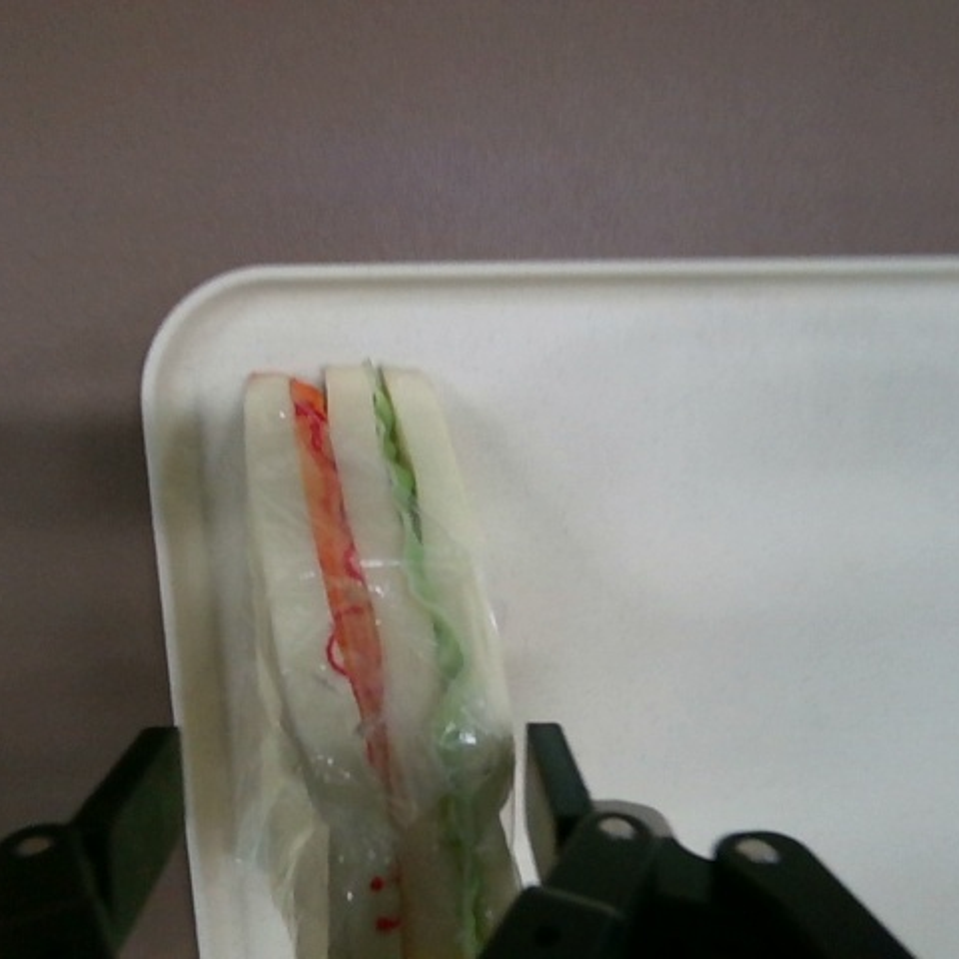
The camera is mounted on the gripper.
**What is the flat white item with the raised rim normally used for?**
It is a tray, normally used for holding or carrying things such as food.

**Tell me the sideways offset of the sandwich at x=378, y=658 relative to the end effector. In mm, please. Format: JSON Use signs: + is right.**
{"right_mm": -5}

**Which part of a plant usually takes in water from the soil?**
The roots

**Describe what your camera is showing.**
A plastic-wrapped sandwich with orange and green fillings lies at the left side of a white tray, with the dark fingers of my gripper at the bottom of the view.

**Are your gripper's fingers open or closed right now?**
My gripper is open, with its fingers spread apart.

